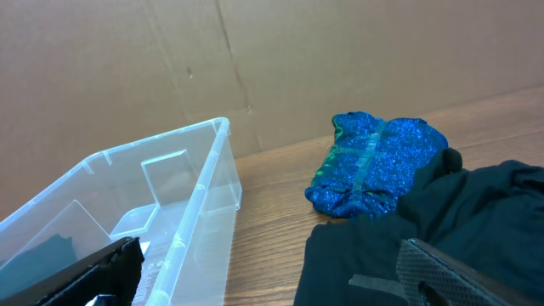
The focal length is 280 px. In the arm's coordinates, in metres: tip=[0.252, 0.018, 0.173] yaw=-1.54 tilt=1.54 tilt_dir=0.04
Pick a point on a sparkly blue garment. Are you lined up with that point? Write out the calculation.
Sparkly blue garment: at (382, 148)
Going straight down, the gripper lands: below the image
Gap right in the image ≈ 0.130 m
Gap up in the image ≈ 0.300 m
Image right, in the arm's axes = (cos(yaw), sin(yaw)) = (cos(-1.54), sin(-1.54)) = (0.031, -1.000)
Image up, in the arm's axes = (-sin(yaw), cos(yaw)) = (1.000, 0.031)
Move = gap right * image right + gap up * image up = 0.130 * (0.031, -1.000) + 0.300 * (1.000, 0.031) = (0.304, -0.121) m
Target = tip + move = (0.252, 0.018) + (0.304, -0.121) = (0.556, -0.103) m
Distance to move = sqrt(0.304^2 + (-0.121)^2) = 0.327 m
Lined up (within 0.02 m)? 0.327 >= 0.02, so no
